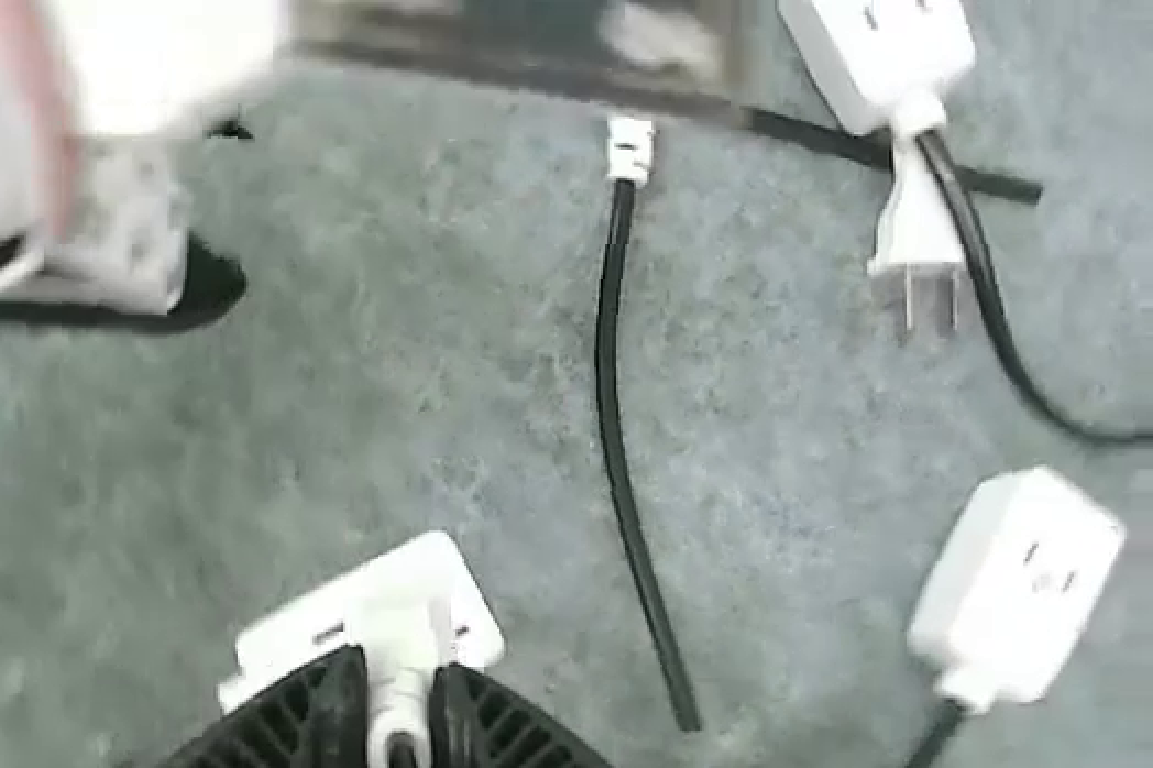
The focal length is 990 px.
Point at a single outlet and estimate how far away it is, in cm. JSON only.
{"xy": [1017, 577], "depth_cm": 23.0}
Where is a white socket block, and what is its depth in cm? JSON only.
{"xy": [390, 575], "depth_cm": 20.2}
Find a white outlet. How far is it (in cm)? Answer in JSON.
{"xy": [874, 47], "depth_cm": 22.8}
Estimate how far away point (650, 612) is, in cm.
22.0
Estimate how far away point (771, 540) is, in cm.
23.9
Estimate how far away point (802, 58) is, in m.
0.250
